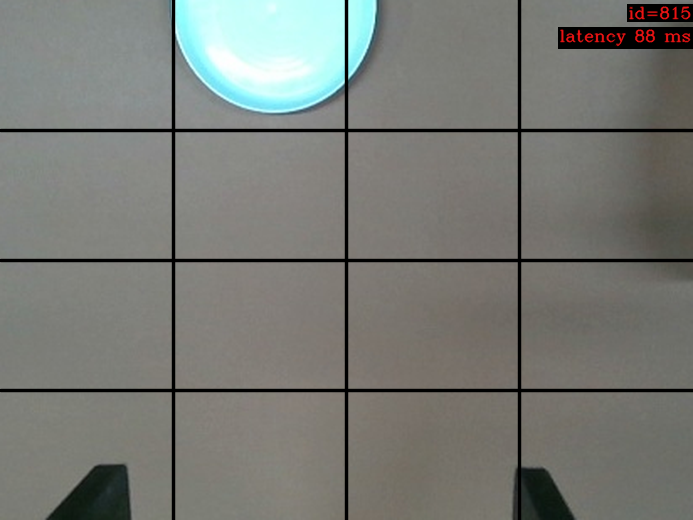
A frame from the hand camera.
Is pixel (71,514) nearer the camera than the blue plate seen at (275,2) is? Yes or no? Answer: yes
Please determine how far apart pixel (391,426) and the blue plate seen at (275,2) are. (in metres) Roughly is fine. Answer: 0.43 meters
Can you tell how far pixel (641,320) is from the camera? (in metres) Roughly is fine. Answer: 0.63 meters
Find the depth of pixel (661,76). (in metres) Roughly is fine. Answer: 0.59 meters
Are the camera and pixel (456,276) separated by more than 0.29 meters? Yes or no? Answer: yes
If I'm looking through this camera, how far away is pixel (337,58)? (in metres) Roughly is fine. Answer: 0.60 meters
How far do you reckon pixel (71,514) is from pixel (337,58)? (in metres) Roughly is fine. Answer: 0.53 meters
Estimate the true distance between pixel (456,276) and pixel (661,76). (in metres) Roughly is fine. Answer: 0.26 meters
